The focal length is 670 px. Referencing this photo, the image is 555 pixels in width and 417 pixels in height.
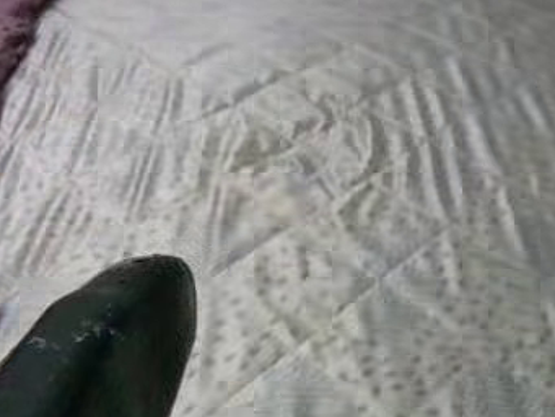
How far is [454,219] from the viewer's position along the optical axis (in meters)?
0.579

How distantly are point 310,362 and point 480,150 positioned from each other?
31.3cm

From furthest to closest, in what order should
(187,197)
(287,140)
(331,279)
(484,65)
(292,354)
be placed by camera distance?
1. (484,65)
2. (287,140)
3. (187,197)
4. (331,279)
5. (292,354)

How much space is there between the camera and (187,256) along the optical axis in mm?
554

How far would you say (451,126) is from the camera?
27.14 inches

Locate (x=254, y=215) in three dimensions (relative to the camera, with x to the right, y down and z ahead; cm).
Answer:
(-1.9, 0.7, 59.1)

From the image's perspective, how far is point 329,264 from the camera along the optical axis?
1.778ft

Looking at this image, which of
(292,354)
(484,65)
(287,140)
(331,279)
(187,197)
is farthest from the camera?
(484,65)

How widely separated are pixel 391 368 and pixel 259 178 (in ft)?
0.790

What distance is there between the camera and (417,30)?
857 millimetres

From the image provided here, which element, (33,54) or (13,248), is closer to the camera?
(13,248)

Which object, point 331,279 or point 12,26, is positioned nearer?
point 331,279

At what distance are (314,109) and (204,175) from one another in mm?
153

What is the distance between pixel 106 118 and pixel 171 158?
0.333 feet

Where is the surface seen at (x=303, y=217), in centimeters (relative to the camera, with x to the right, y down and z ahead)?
(2.4, 0.9, 58.7)

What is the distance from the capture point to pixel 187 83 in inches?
29.88

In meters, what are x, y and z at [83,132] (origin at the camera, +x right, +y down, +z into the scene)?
(-0.189, -0.074, 0.692)

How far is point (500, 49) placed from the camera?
817mm

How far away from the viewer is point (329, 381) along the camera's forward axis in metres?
0.456

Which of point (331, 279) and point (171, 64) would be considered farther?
point (171, 64)

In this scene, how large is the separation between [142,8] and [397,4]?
0.338m

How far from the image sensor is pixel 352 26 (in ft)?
2.820

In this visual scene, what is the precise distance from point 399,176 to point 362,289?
0.497ft
